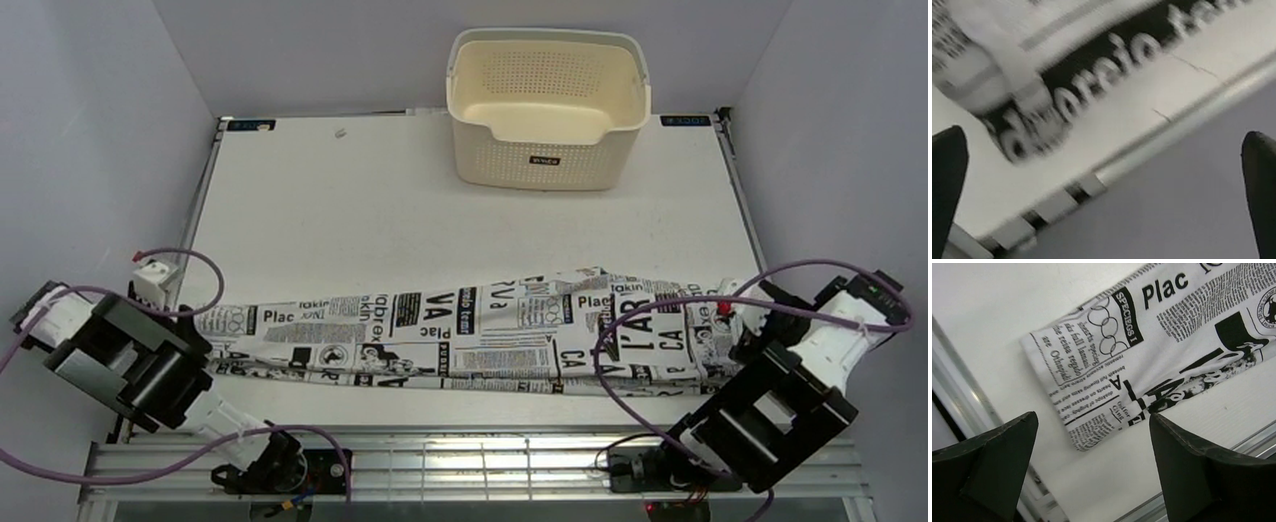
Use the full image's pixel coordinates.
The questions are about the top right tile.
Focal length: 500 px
Tell me the distance from the viewpoint to point (1238, 152).
[a] 36.7 inches [b] 10.3 inches [c] 19.4 inches [d] 5.5 inches

b

I'd like to know which is nearer the camera: point (1237, 248) or point (1130, 229).
[a] point (1237, 248) [b] point (1130, 229)

a

Kindly provide the distance between point (1033, 56) and point (1238, 152).
[a] 5.5 inches [b] 7.9 inches [c] 11.3 inches [d] 3.9 inches

a

Roughly how far is point (1023, 258) from point (1237, 248) in the actual scene?
[a] 5.4 inches [b] 3.0 inches [c] 0.9 inches [d] 1.7 inches

a

Work out how far point (1149, 220) is from the camera's viewpoint.
[a] 21.9 inches [b] 10.8 inches

b

How much more depth does point (1097, 192) have than point (1033, 56)?
[a] 1.0 inches [b] 2.3 inches [c] 5.0 inches [d] 0.5 inches

c

What's the depth to point (1023, 258)?
[a] 55.2 inches [b] 12.3 inches [c] 116.9 inches [d] 26.0 inches

b

